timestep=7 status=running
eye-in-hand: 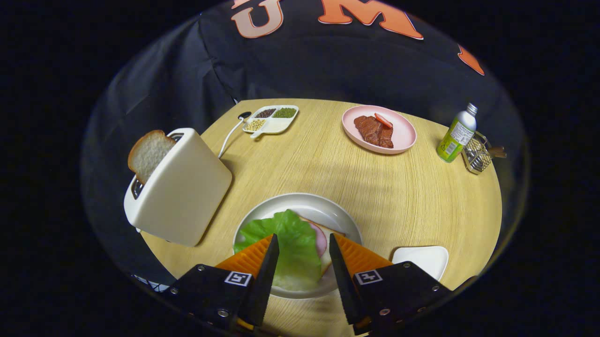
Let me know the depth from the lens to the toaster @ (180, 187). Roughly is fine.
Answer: 18 cm, roughly.
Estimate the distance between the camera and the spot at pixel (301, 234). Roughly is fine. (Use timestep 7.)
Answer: About 21 cm.
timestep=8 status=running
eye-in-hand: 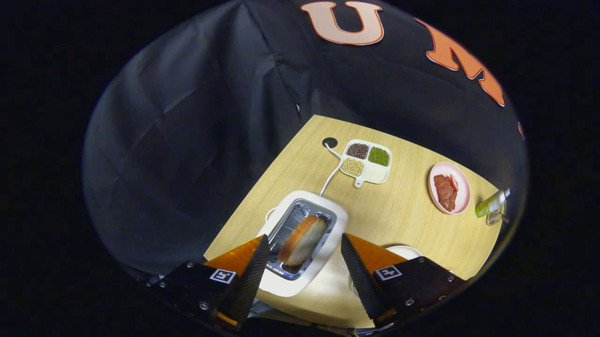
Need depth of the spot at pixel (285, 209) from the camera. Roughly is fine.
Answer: Around 25 cm.
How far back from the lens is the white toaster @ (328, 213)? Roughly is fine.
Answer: Looks like 23 cm.
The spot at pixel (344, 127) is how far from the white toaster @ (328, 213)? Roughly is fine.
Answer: Close to 46 cm.
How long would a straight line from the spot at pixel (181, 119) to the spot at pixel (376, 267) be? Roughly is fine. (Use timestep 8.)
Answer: My estimate is 79 cm.
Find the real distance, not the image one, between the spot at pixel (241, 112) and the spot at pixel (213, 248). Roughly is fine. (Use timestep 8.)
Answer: About 73 cm, straight-line.
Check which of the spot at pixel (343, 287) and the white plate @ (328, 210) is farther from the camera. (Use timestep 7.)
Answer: The white plate @ (328, 210) sits farther back.
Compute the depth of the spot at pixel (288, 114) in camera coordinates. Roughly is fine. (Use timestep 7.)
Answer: Looks like 43 cm.
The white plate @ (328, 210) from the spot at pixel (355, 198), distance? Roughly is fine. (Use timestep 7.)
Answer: It's about 6 cm.
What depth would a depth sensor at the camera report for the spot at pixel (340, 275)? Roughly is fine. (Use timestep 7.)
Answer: Looks like 8 cm.
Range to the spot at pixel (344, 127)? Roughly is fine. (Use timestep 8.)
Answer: Its depth is about 56 cm.
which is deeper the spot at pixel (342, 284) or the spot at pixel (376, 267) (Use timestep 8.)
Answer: The more distant is the spot at pixel (342, 284).
